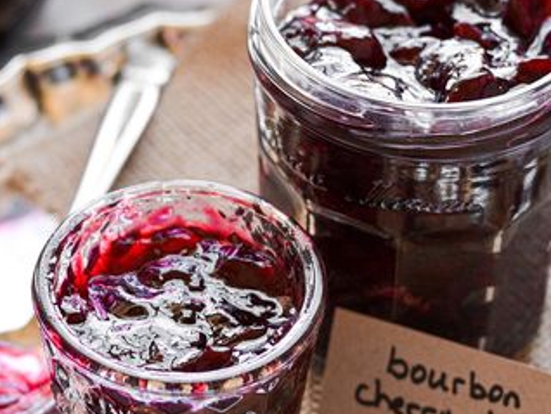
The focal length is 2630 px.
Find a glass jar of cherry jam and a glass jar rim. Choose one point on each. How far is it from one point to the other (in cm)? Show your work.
Glass jar of cherry jam: pixel (179, 359), depth ≈ 56.4 cm
Glass jar rim: pixel (186, 376), depth ≈ 55.2 cm
Offset across the image ≈ 0.3 cm
Depth offset = 56.4 - 55.2 = 1.2 cm
Total distance = √(offset across the image² + depth offset²) = √(0.3² + 1.2²) = 1.2 cm
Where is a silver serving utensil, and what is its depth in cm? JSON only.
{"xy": [92, 184], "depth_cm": 68.2}
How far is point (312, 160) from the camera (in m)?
0.589
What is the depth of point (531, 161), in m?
0.583
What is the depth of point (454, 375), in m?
0.604
